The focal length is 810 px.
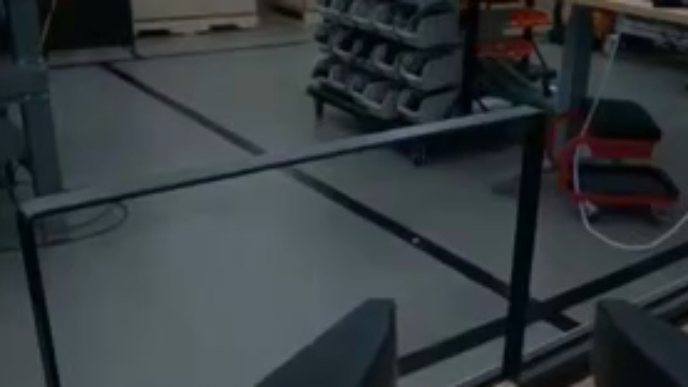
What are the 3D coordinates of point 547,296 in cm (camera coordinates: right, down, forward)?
(62.8, 31.7, 241.2)

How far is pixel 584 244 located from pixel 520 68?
1.497 meters

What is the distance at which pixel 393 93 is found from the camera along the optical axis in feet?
13.440

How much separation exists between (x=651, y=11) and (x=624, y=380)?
2.642 m

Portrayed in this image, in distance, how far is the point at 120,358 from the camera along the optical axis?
212.0cm

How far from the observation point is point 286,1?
20.298 feet

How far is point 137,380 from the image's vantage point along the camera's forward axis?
6.648 feet

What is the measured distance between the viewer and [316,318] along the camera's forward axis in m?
2.287

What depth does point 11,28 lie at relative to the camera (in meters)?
2.920

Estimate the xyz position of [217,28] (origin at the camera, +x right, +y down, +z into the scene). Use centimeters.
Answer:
(-91.7, -122.4, 614.3)

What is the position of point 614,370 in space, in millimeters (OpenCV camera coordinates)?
(34, 22, 96)

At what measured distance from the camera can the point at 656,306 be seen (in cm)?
50.3

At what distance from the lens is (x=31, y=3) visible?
9.593 feet

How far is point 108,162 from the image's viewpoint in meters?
3.695

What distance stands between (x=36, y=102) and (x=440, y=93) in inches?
71.82

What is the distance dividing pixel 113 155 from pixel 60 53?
6.636ft
